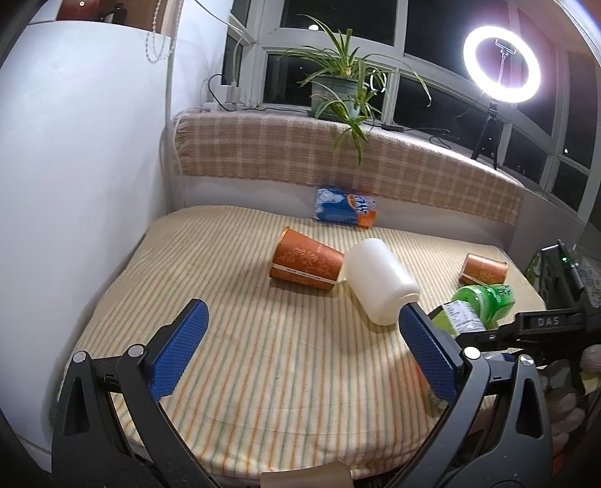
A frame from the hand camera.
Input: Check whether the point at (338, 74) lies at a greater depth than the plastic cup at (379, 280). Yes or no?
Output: yes
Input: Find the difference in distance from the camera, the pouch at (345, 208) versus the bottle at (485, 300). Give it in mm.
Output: approximately 217 millimetres
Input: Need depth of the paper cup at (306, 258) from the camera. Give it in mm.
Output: approximately 280 millimetres
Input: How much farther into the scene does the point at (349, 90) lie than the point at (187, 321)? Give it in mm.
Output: approximately 379 millimetres
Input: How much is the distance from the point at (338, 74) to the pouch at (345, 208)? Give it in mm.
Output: approximately 339 millimetres
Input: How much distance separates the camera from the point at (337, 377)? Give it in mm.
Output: approximately 205 millimetres
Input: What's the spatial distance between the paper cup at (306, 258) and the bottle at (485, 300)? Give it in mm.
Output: approximately 249 millimetres
